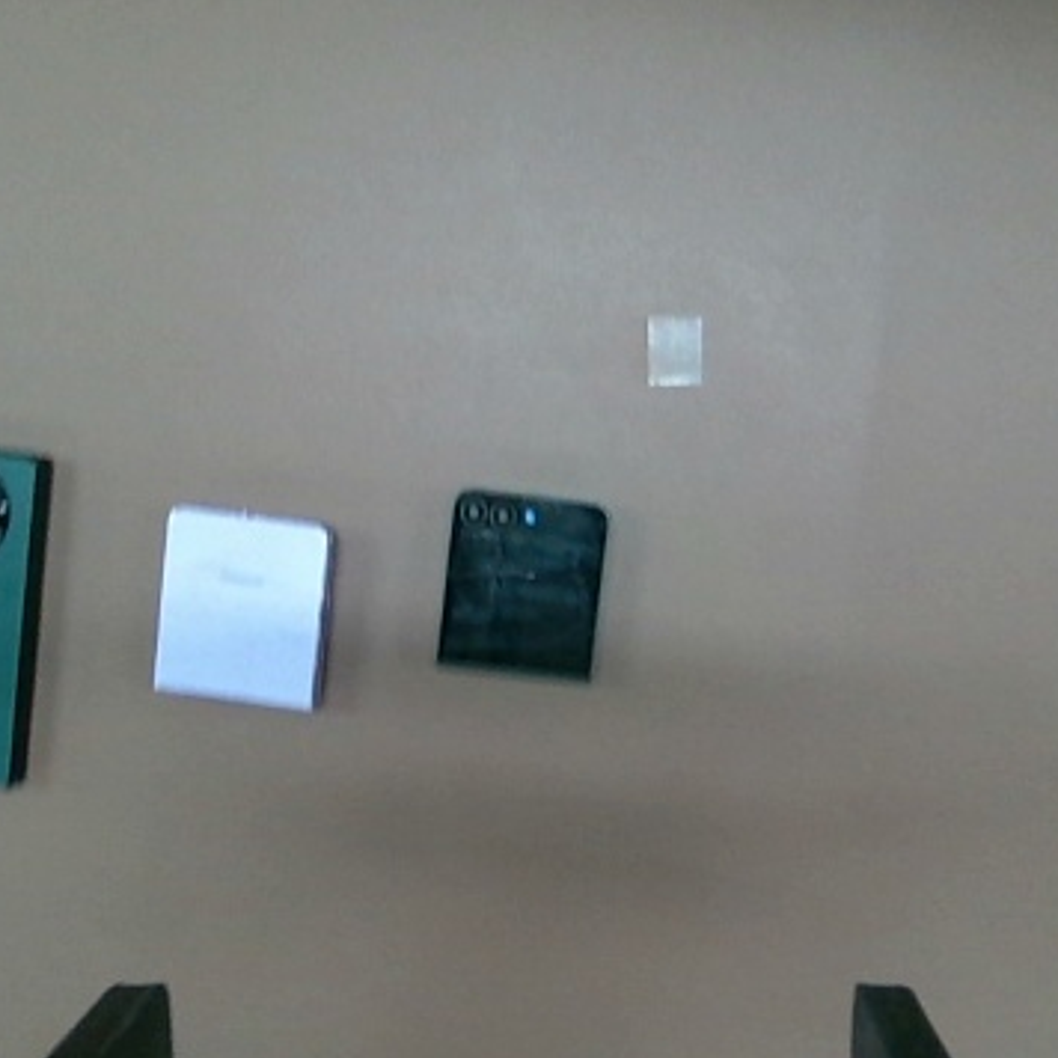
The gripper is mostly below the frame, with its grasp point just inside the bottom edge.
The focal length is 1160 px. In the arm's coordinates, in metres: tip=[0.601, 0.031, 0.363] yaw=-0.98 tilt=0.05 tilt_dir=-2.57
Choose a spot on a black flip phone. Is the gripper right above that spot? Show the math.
Black flip phone: pixel (527, 551)
Spot straight below the gripper: (565, 604)
Error right in the image ≈ -0.017 m
Error up in the image ≈ 0.025 m
Image right, in the arm's axes = (cos(yaw), sin(yaw)) = (cos(-0.98), sin(-0.98)) = (0.557, -0.830)
Image up, in the arm's axes = (-sin(yaw), cos(yaw)) = (0.830, 0.557)
Move = error right × image right + error up × image up = -0.017 × (0.557, -0.830) + 0.025 × (0.830, 0.557) = (0.011, 0.028) m
Goal = tip + move = (0.601, 0.031) + (0.011, 0.028) = (0.612, 0.059) m
Distance to move = √(0.011² + 0.028²) = 0.030 m
Lined up (within 0.02 m)? 0.030 ≥ 0.02, so no
